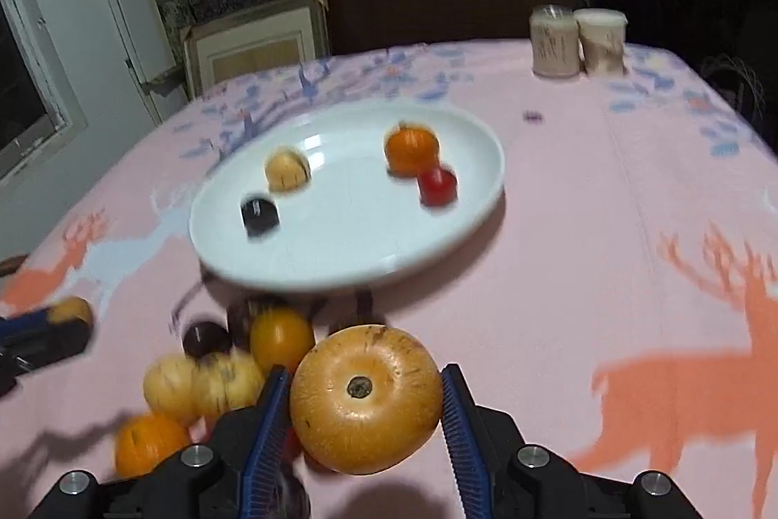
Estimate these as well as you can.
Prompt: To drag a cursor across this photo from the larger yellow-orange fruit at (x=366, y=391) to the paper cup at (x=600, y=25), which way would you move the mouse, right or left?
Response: right

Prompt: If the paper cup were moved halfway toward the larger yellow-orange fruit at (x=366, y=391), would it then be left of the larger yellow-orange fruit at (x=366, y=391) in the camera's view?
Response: no

